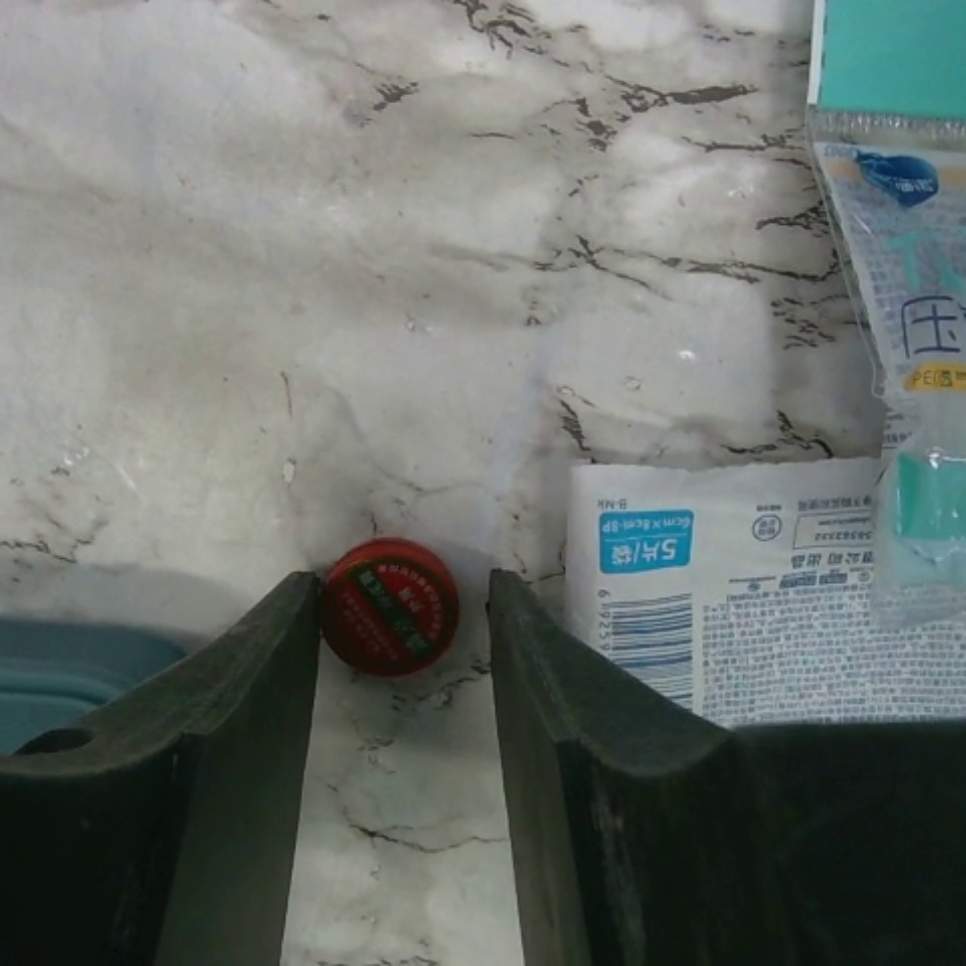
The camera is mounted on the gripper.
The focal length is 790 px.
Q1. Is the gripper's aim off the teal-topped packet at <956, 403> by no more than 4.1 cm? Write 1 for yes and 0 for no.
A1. 0

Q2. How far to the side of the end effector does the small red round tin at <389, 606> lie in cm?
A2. Left by 0.3 cm.

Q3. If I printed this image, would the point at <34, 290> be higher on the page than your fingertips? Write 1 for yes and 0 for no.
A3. 1.

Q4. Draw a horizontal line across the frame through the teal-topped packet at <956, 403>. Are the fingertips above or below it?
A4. Below.

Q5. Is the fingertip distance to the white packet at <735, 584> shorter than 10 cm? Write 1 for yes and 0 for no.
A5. 1

